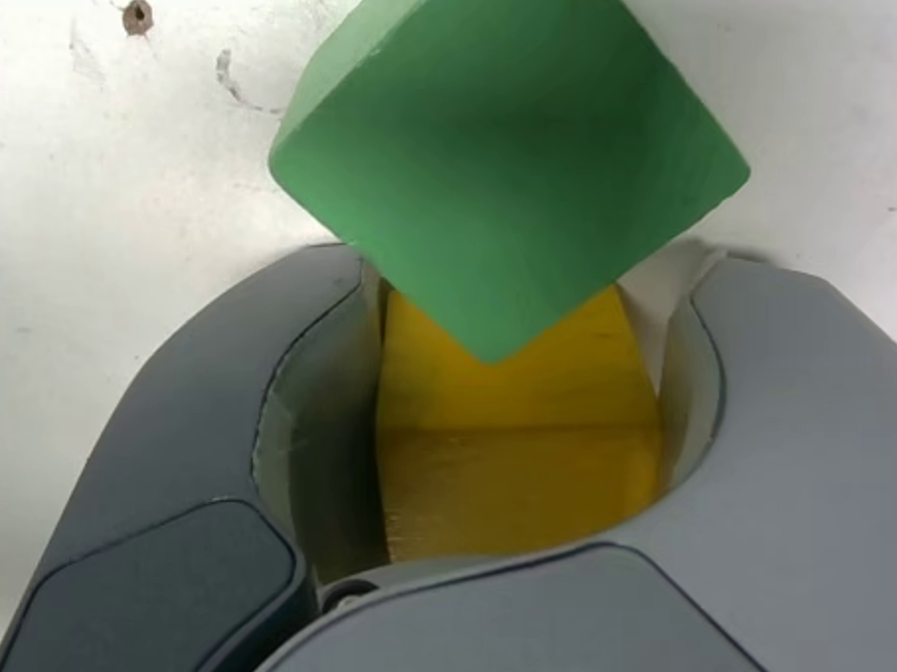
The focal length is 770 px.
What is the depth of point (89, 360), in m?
0.15
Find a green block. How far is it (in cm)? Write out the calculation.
Position in the image: (489, 127)
Opposite edges: (350, 243), (631, 15)
Apparent size = √((631 - 350)² + (243 - 15)²) = 362 px
True size ≈ 3.8 cm
Distance from the camera = focal length · true size / apparent size = 770 · 3.8 / 362 = 8.1 cm
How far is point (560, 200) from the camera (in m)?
0.09
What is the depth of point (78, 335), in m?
0.15
